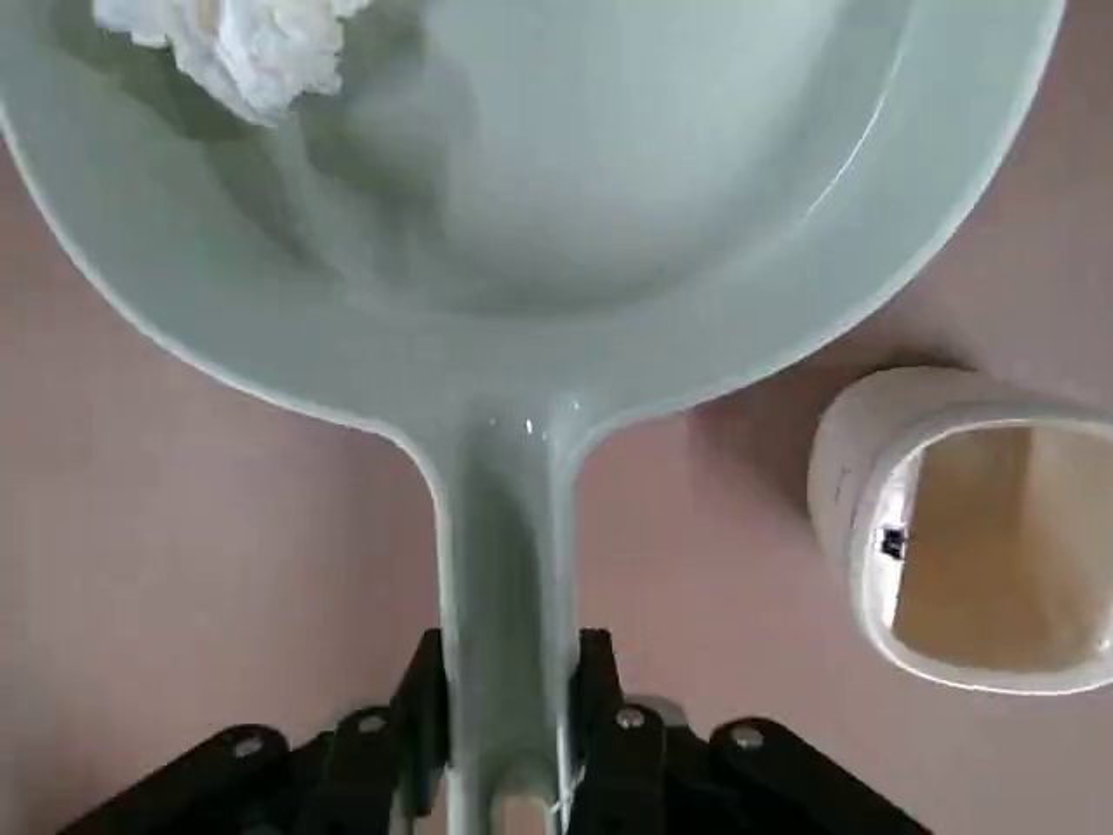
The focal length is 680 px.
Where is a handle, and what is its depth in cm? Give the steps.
Location: (499, 470)
Edges: (500, 407), (527, 794)
Size in the image = sqrt((527 - 500)^2 + (794 - 407)^2) = 388 px
Real size: about 7.6 cm
Depth = focal length * real size / size in the image = 680 * 7.6 / 388 = 13.3 cm
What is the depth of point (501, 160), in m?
0.174
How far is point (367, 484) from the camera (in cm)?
47.0
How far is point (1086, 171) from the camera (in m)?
0.358
